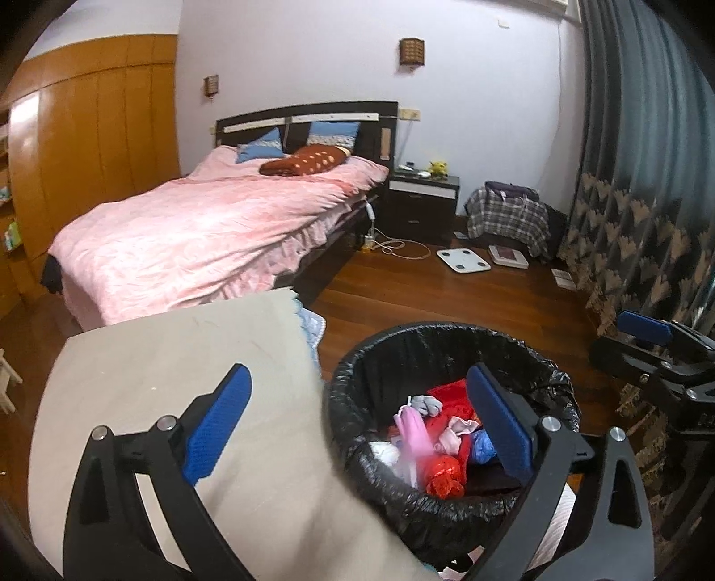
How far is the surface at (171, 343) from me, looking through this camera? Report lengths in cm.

38.5 cm

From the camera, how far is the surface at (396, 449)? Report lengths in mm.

355 mm

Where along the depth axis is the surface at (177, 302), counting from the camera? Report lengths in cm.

57.6 cm

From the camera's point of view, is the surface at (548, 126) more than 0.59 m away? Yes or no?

yes

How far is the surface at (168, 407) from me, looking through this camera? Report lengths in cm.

28.4 cm

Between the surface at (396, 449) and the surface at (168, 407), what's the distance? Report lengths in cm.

33.0 cm

